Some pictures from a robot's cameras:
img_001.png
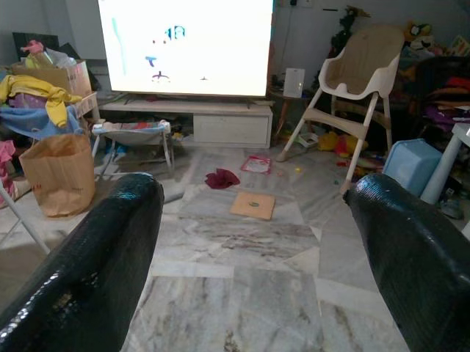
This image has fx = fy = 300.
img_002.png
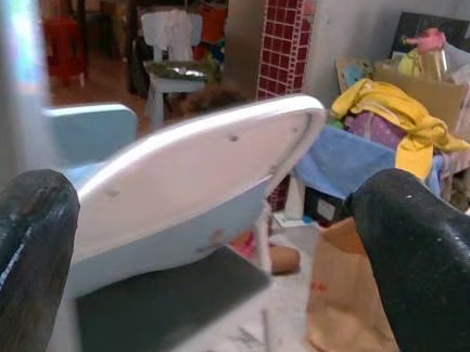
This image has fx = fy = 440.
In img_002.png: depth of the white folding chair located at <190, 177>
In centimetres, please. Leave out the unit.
50.6
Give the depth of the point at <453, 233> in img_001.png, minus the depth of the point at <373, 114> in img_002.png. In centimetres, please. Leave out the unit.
-131.5
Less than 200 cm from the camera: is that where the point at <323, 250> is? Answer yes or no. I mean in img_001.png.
Yes
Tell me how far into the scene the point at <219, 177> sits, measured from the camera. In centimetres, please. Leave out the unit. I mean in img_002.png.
55.9
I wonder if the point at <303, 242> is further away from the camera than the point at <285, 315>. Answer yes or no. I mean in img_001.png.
Yes
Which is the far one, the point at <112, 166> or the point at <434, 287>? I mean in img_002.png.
point at <112, 166>
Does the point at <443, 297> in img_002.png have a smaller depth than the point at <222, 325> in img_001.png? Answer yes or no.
Yes
